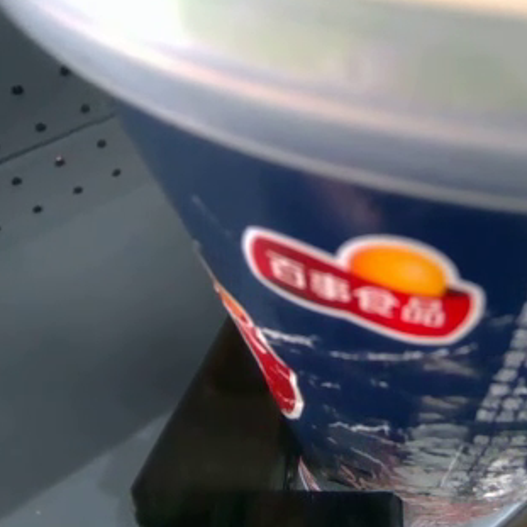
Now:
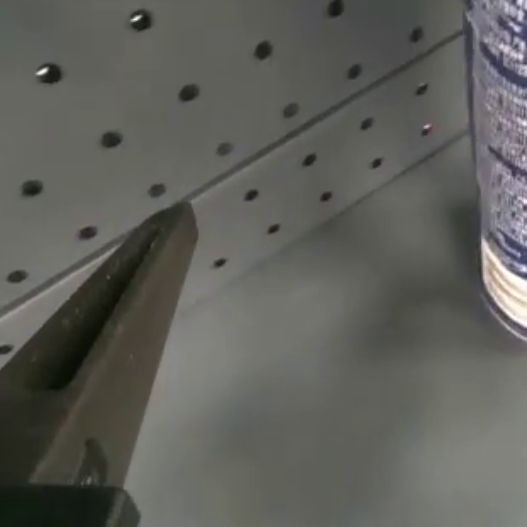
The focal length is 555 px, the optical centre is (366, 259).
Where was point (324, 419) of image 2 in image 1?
[177, 258]
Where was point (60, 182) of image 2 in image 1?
[33, 90]
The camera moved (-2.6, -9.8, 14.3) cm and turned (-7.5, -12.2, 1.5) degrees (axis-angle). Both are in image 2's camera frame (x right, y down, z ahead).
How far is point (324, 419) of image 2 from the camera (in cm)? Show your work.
In image 1: (177, 258)
Lens distortion: small
With the camera's turn undone = (177, 258) rotated by (7.5, 12.2, -1.5) degrees = (300, 190)
Shift in y = 190 - 419 = -229 px
Pixels from centre = 190 - 259 = -69 px
Depth = (focal length * move down - pixels from centre * move ahead) / shift = (555 * (-9.8) - (-69) * 14.3) / (-229) = (-5439 - (-986.7)) / (-229) = -4452.3 / (-229) = 19.4 cm
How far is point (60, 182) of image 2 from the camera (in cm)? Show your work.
In image 1: (33, 90)
Lens distortion: small
With the camera's turn undone = (33, 90) rotated by (7.5, 12.2, -1.5) degrees = (162, 35)
Shift in y = 35 - 182 = -147 px
Pixels from centre = 35 - 259 = -224 px
Depth = (focal length * move down - pixels from centre * move ahead) / shift = (555 * (-9.8) - (-224) * 14.3) / (-147) = (-5439 - (-3203.2)) / (-147) = -2235.8 / (-147) = 15.2 cm
